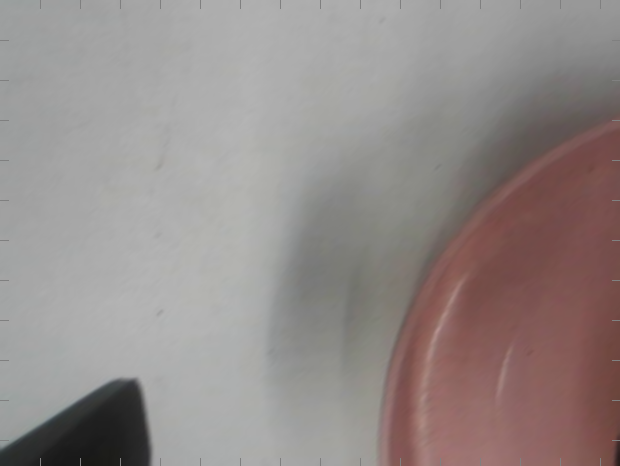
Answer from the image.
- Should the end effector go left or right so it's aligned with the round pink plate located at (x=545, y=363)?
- right
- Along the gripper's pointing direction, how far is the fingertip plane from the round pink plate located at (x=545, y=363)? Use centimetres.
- 9.1cm
